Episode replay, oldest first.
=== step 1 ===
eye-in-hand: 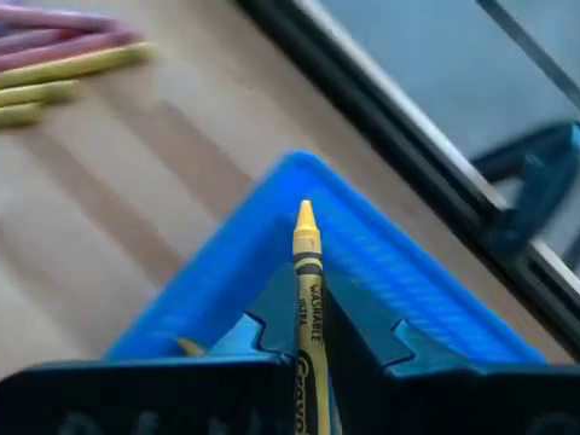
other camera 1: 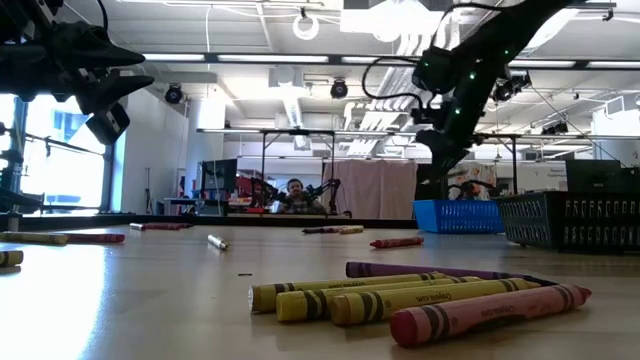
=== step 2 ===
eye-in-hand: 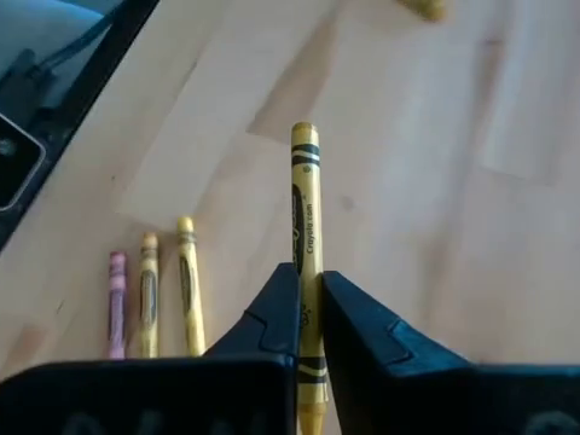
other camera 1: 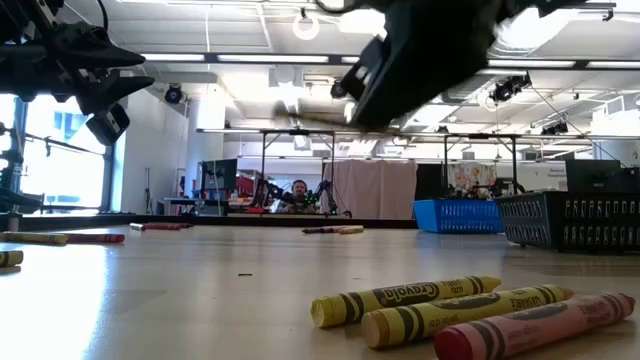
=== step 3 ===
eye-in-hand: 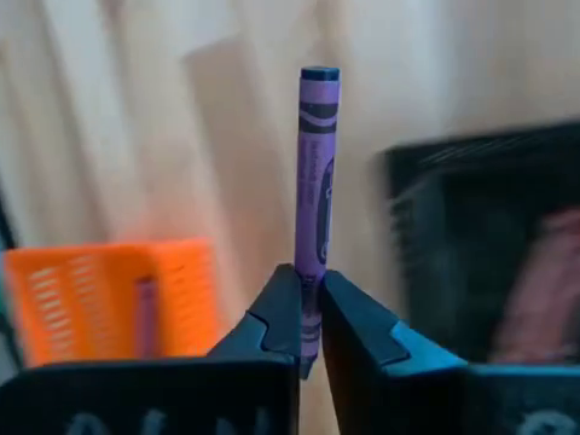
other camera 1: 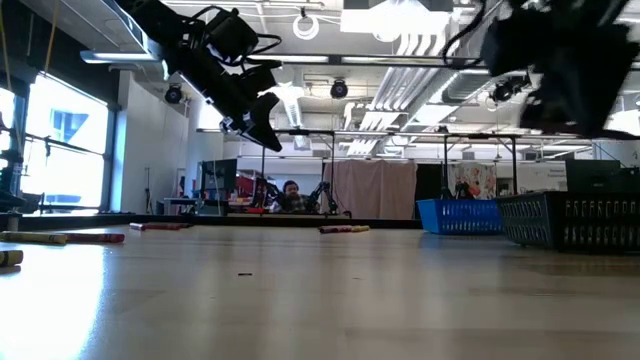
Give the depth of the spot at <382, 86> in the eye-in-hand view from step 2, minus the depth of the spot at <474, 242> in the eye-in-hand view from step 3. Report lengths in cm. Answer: 5.3
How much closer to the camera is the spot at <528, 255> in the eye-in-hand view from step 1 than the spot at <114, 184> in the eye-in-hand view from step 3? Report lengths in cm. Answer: 3.5
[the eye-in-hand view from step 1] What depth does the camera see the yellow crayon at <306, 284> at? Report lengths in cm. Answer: 9.9
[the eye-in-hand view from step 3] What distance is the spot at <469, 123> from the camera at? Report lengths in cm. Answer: 18.2
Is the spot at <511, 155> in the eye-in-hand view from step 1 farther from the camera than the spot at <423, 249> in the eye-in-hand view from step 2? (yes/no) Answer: yes
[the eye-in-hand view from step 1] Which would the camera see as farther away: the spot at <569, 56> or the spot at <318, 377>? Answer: spot at <569, 56>
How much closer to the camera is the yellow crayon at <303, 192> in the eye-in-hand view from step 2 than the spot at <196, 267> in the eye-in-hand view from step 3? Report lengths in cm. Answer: 12.2
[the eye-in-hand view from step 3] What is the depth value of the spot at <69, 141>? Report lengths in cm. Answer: 26.1
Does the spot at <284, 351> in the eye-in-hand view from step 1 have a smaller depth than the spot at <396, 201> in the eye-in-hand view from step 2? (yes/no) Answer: yes
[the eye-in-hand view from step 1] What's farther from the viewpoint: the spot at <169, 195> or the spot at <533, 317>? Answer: spot at <533, 317>
